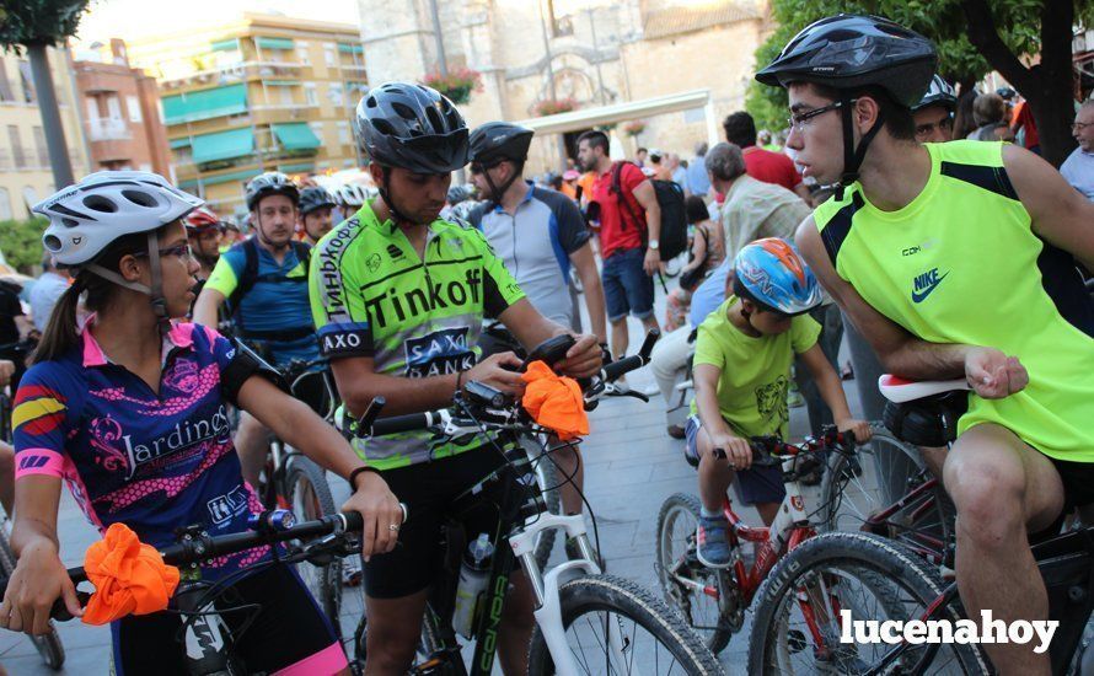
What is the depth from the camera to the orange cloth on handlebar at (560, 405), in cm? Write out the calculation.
Edge pixels: (521, 377), (589, 424)
Physical size across the line of sight ~ 20.9 cm
Apparent size = sqrt((589 - 521)**2 + (424 - 377)**2) = 83 px
Focal length ~ 1160 px
Depth = focal length * physical size / apparent size = 1160 * 20.9 / 83 = 292.1 cm
